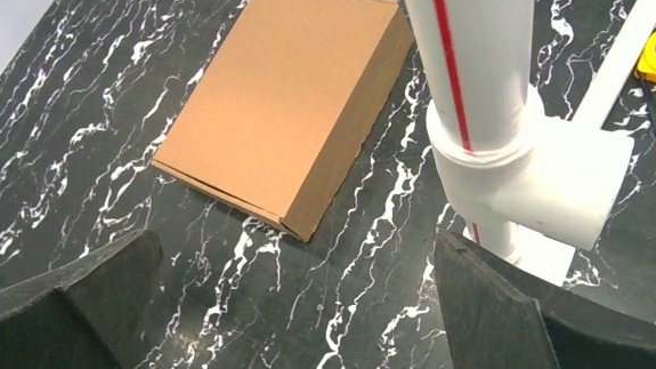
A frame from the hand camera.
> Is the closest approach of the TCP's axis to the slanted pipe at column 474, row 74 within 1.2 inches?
no
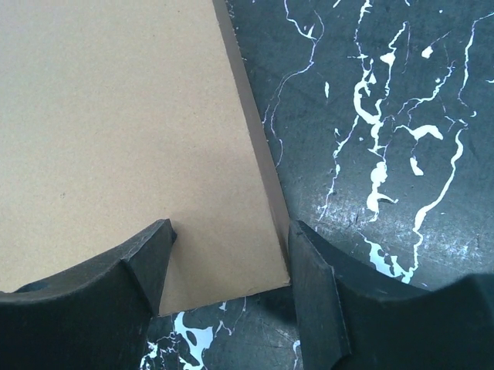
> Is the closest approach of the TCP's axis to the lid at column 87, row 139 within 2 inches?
no
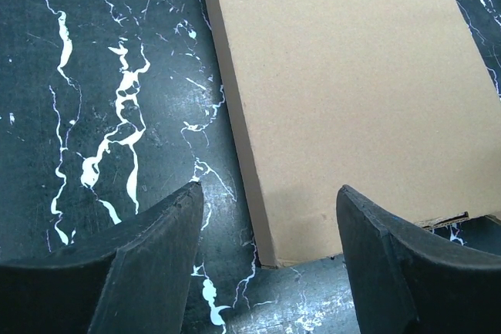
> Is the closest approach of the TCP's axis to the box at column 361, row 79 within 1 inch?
no
